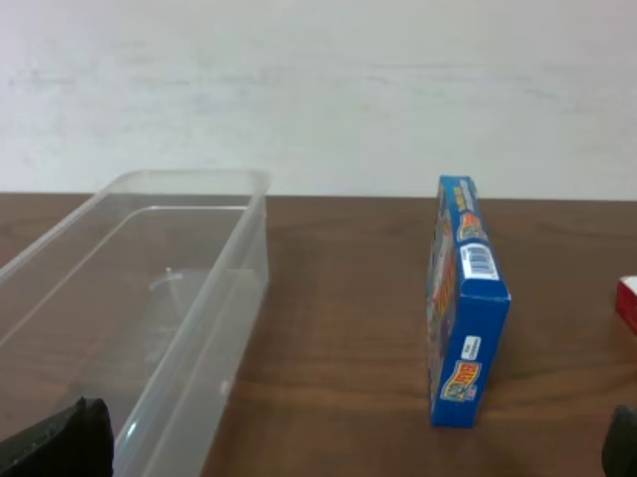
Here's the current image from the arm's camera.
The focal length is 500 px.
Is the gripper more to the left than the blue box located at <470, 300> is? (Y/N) Y
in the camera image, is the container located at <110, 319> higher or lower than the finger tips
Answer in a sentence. The container located at <110, 319> is higher in the camera image.
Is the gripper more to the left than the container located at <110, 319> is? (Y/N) N
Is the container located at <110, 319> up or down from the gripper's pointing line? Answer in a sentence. The gripper should go down.
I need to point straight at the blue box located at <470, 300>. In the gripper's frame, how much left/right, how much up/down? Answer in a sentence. Move 5.8 cm right and 5.6 cm down.
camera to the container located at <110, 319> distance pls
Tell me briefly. Maybe 40.0 cm.
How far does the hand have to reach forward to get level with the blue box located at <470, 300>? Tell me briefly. Around 15.7 cm to go.
